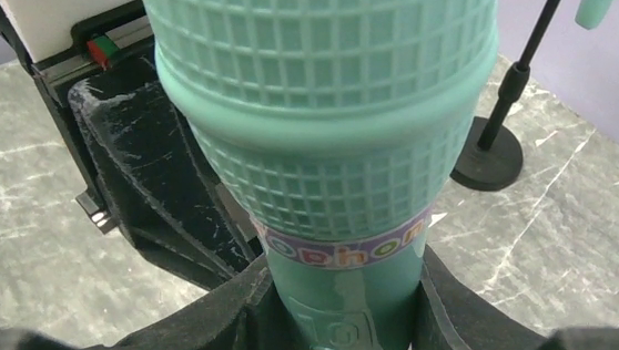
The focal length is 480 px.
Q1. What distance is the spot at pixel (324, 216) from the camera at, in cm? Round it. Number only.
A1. 7

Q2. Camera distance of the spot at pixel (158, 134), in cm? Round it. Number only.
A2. 14

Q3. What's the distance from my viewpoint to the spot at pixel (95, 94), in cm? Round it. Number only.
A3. 13

